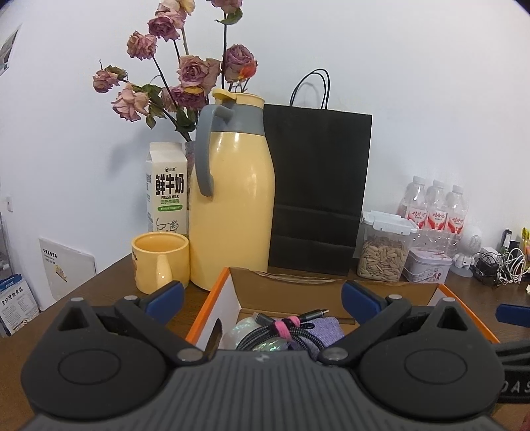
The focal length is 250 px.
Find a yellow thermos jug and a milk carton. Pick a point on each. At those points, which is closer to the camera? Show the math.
Yellow thermos jug: pixel (232, 177), depth ≈ 34.1 cm
Milk carton: pixel (166, 165), depth ≈ 43.5 cm
Compare the depths: 34.1 < 43.5
Closer: yellow thermos jug
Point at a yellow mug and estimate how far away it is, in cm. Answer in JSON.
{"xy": [161, 255], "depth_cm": 32.7}
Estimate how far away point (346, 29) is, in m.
0.457
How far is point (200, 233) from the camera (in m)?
0.366
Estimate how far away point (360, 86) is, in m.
0.494
